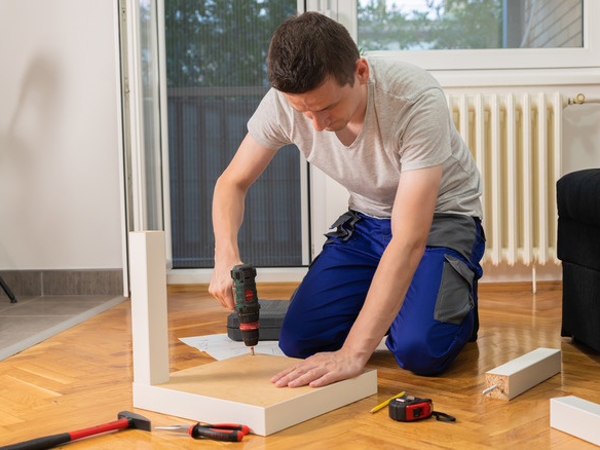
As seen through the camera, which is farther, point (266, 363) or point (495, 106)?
point (495, 106)

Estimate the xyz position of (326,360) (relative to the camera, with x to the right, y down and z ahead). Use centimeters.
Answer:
(6, 29, 143)

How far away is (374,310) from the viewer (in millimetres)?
1429

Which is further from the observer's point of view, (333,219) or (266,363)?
(333,219)

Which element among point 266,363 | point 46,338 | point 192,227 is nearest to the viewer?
point 266,363

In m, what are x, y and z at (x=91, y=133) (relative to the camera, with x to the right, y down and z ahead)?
(-0.98, -0.43, 3.23)

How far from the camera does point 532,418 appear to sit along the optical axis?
1.30m

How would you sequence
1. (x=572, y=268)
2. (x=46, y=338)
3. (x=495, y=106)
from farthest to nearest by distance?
(x=495, y=106) → (x=46, y=338) → (x=572, y=268)

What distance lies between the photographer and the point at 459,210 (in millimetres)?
1871

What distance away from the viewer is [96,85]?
3.21 m

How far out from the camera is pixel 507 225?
2.98 m

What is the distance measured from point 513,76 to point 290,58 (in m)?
2.01

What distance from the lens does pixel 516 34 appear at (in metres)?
3.12

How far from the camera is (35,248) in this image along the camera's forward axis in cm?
327

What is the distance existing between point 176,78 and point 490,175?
1587 mm

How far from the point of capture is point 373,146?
1.64m

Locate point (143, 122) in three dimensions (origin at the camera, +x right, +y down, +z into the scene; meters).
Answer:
(-0.67, -0.44, 2.94)

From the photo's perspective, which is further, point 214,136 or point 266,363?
point 214,136

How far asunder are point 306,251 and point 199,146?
743 mm

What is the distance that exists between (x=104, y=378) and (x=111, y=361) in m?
0.20

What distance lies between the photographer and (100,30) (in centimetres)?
319

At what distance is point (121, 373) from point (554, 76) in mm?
2260

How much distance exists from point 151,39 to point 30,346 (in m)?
1.60
